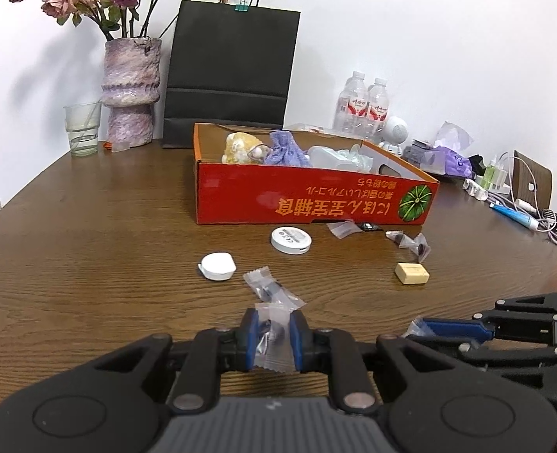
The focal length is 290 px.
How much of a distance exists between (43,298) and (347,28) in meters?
0.830

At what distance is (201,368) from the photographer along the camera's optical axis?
7.1 cm

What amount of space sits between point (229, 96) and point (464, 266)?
52.7 cm

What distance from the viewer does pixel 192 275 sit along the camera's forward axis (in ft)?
0.778

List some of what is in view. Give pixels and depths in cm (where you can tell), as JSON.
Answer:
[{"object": "wooden table", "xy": [82, 276], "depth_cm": 20.8}, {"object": "clear wrapped candy", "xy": [272, 347]}, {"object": "white round disc", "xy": [291, 239], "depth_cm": 29.5}, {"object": "purple vase", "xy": [131, 89], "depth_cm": 48.8}, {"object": "black paper bag", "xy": [231, 73], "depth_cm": 53.9}, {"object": "glass", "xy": [82, 130]}]

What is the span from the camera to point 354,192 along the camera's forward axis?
34.1 cm

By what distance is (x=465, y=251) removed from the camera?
1.186 ft

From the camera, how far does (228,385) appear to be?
15.4 centimetres

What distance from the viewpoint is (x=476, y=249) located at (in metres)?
0.375

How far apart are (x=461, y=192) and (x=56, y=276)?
82.4 centimetres

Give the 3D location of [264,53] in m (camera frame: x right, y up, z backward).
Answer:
(-0.028, 0.361, -0.532)

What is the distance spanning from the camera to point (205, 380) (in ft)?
0.213

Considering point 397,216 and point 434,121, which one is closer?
point 397,216

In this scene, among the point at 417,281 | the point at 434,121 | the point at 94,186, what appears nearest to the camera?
the point at 417,281

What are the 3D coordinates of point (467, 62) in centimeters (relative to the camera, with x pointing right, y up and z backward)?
(64.5, 57.6, -72.6)

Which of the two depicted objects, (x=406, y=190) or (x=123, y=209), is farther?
(x=406, y=190)

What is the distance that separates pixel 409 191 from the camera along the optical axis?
1.202ft

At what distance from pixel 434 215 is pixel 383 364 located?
0.455 metres
